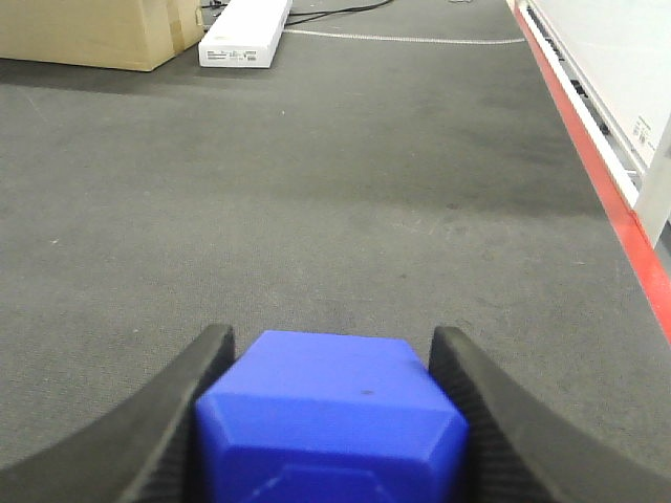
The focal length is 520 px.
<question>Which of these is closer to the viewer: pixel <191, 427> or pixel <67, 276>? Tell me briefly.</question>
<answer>Between pixel <191, 427> and pixel <67, 276>, the one more in the foreground is pixel <191, 427>.</answer>
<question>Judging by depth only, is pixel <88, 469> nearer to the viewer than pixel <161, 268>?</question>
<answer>yes</answer>
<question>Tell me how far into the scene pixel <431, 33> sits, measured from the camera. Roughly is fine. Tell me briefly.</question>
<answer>The camera is separated from pixel <431, 33> by 1296 mm.</answer>
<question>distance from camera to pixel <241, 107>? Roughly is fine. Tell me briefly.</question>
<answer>The range from the camera to pixel <241, 107> is 895 mm.</answer>
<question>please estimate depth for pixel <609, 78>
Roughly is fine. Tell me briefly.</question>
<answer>Relative to the camera, pixel <609, 78> sits at a depth of 821 mm.</answer>
